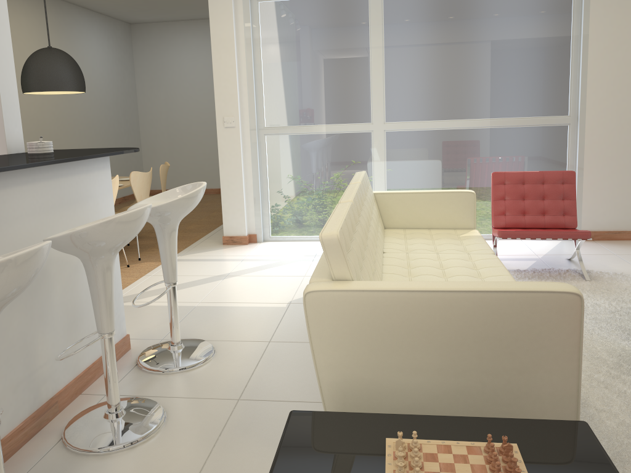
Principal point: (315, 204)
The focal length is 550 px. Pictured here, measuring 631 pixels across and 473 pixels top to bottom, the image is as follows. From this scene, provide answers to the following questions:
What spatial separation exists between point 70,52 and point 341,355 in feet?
25.4

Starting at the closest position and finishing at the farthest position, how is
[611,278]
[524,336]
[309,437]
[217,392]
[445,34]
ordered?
[309,437]
[524,336]
[217,392]
[611,278]
[445,34]

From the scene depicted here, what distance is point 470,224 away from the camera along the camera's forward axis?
4.30 m

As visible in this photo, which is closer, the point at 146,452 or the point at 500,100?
the point at 146,452

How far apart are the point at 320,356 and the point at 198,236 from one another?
4.75 meters

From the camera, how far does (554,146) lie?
5568 mm

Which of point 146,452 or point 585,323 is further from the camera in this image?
point 585,323

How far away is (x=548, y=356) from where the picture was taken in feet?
6.24

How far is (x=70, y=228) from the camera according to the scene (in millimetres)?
2753

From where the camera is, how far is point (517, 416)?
1951mm

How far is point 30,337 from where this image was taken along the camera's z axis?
95.9 inches

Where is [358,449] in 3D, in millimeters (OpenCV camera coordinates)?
(123, 697, 1550)

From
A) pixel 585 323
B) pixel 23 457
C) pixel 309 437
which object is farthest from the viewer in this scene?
pixel 585 323

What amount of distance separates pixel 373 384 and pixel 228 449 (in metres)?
0.73

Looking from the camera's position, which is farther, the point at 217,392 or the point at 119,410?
the point at 217,392

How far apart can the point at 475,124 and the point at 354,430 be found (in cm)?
453

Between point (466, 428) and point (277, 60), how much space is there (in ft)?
15.7

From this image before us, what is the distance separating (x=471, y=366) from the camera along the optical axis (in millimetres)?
1945

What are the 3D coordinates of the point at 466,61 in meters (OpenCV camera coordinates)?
(1.54, -1.46, 5.55)

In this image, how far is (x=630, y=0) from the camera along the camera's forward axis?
5201 mm

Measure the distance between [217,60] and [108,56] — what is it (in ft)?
14.4

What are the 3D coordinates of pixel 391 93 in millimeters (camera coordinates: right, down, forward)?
(795, -1154, 5701)

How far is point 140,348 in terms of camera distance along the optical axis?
3.34m
